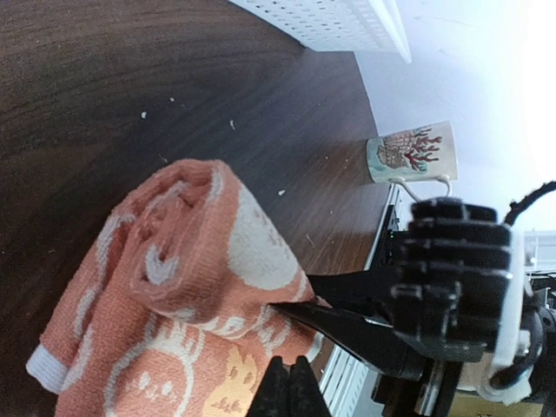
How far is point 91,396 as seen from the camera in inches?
2.88

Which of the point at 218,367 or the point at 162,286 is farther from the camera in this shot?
the point at 218,367

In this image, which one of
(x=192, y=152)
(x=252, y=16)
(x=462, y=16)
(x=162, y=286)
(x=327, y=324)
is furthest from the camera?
(x=462, y=16)

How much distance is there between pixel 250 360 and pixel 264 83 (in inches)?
7.88

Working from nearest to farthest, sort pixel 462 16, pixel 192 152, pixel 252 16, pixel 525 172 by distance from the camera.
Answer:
pixel 192 152, pixel 252 16, pixel 462 16, pixel 525 172

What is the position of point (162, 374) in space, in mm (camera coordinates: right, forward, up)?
(-52, 105, -67)

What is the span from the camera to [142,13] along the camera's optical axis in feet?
0.40

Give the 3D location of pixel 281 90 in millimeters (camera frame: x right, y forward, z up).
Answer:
(-3, 238, 110)

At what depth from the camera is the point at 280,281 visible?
12.7 centimetres

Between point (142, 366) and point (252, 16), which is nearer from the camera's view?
point (142, 366)

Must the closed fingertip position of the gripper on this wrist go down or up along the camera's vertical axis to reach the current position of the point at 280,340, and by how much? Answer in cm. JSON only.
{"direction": "down", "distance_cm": 2.1}

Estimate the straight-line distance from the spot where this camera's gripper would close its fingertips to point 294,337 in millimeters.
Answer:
79

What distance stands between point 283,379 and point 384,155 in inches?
15.72

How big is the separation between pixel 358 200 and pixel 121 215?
321 millimetres

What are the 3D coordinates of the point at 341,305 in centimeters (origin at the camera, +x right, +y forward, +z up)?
(3.1, 15.6, -4.9)

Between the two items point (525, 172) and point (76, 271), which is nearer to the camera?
point (76, 271)

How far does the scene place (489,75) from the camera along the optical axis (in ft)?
1.36

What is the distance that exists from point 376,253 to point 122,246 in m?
0.39

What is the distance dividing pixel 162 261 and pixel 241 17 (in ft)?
0.66

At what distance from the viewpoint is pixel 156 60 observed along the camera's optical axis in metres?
0.13

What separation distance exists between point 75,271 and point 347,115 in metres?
0.37

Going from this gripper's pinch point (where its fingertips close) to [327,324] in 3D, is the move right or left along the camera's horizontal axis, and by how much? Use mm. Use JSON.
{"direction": "right", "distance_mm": 18}

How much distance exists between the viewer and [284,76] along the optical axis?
0.24 m

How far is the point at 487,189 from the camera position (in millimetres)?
535

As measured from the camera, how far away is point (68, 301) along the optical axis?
0.08 meters

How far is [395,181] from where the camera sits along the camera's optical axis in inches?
17.01

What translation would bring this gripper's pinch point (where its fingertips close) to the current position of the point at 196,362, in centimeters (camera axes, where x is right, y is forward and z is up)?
(-4.3, 3.0, -1.6)
